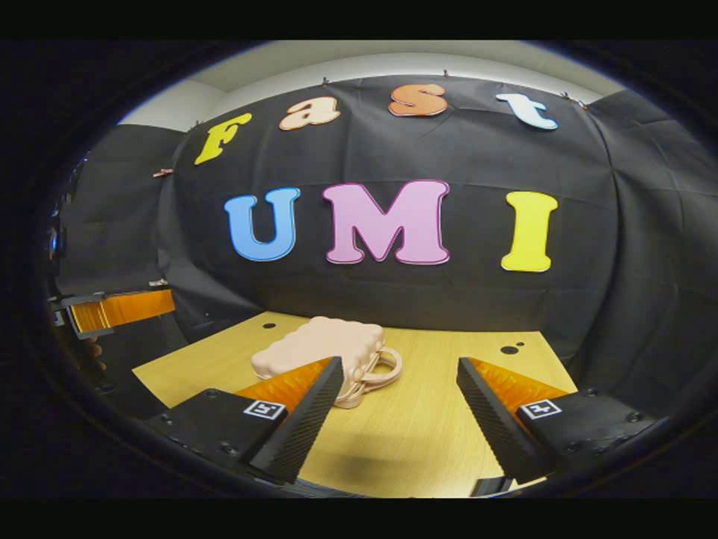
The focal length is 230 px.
distance camera to the spot at (371, 381): 15.4 inches
measured depth of the spot at (574, 209): 15.7 inches
the spot at (428, 363) distance from viewpoint: 19.8 inches
farther one between the spot at (254, 265) and the spot at (565, 186): The spot at (254, 265)
the spot at (278, 141) camera range: 23.6 inches
the spot at (384, 239) depth estimate: 23.9 inches
direct distance the spot at (278, 141)–the spot at (371, 381): 32.7 inches
